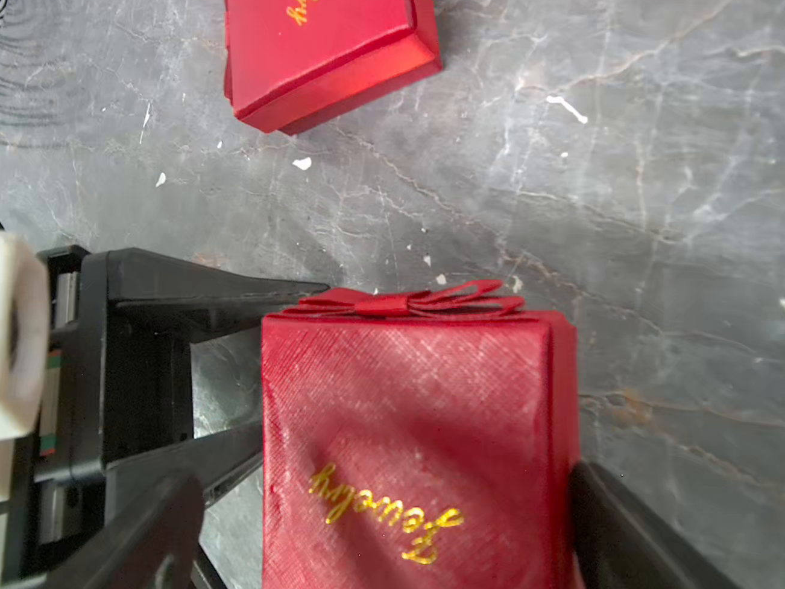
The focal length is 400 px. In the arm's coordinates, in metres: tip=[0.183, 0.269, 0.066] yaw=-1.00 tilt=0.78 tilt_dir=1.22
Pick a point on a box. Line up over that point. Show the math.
Box: at (409, 409)
Going straight down, the gripper lands at: (387, 485)
Error right in the image ~ 0.006 m
Error up in the image ~ 0.016 m
Image right, in the arm's axes = (cos(yaw), sin(yaw)) = (cos(-1.00), sin(-1.00)) = (0.540, -0.841)
Image up, in the arm's axes = (-sin(yaw), cos(yaw)) = (0.841, 0.540)
Move = error right * image right + error up * image up = 0.006 * (0.540, -0.841) + 0.016 * (0.841, 0.540) = (0.017, 0.004) m
New position = tip + move = (0.183, 0.269) + (0.017, 0.004) = (0.200, 0.273) m
Distance to move = sqrt(0.017**2 + 0.004**2) = 0.017 m
Already lined up (within 0.02 m)? 0.017 < 0.02, so yes
